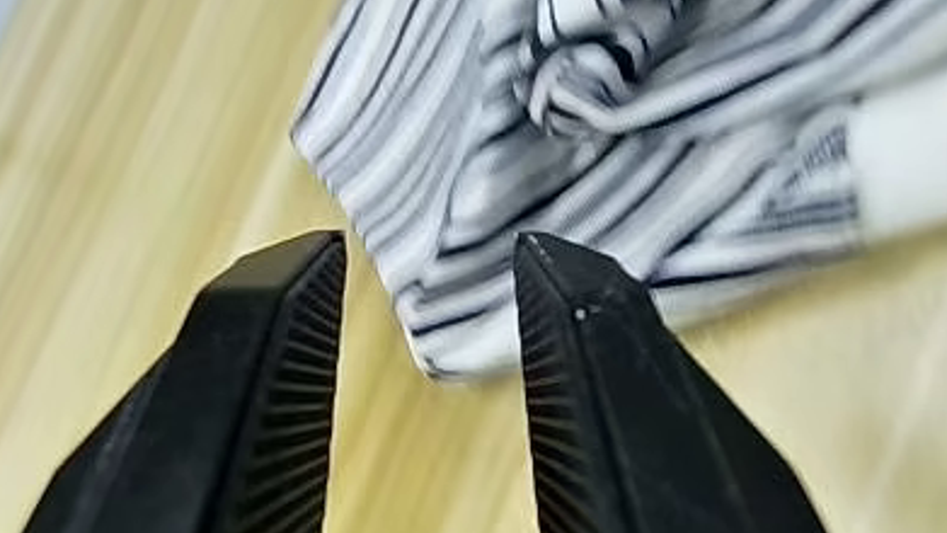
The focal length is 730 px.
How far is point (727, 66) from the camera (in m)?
0.134
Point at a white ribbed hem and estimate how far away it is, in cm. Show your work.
Position in the image: (904, 127)
Endpoints: (914, 78), (941, 221)
Span in the image = sqrt((941 - 914)^2 + (221 - 78)^2) = 146 px
Real span ≈ 2.4 cm
Distance = focal length * real span / span in the image = 730 * 2.4 / 146 = 12.0 cm
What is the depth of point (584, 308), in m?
0.070
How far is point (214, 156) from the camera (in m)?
0.321
